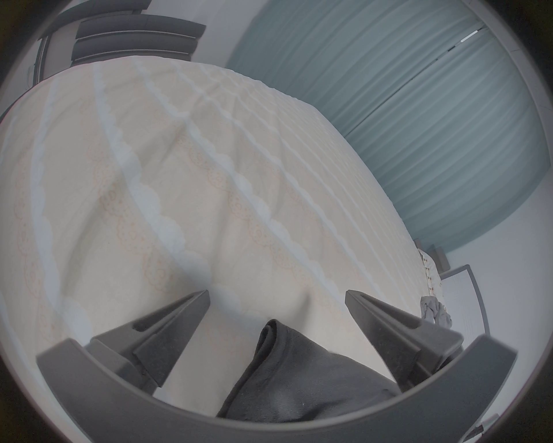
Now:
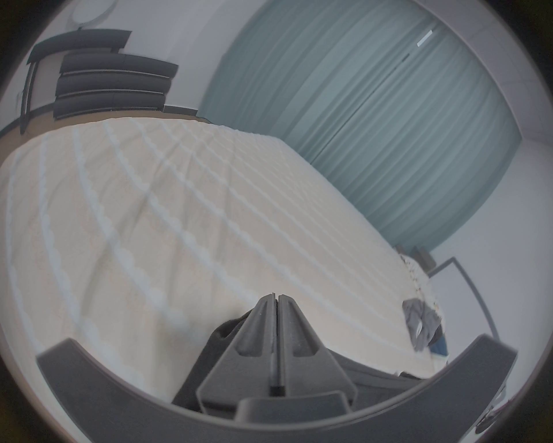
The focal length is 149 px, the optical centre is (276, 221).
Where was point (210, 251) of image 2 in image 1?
[269, 206]
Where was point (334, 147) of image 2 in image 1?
[371, 125]
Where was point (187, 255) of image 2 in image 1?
[241, 206]
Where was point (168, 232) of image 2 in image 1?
[213, 171]
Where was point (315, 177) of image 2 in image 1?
[351, 152]
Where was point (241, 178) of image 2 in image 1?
[290, 132]
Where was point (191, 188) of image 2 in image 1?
[240, 128]
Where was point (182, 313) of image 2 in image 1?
[234, 293]
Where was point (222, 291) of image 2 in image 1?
[286, 260]
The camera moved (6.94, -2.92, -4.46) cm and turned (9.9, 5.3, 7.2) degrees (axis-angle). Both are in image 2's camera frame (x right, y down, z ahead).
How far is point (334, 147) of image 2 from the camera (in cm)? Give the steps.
In image 1: (371, 125)
Lens distortion: too large to triangulate
Estimated depth: about 118.4 cm
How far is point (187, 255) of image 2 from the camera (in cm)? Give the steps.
In image 1: (241, 206)
Lens distortion: too large to triangulate
Estimated depth: about 16.9 cm
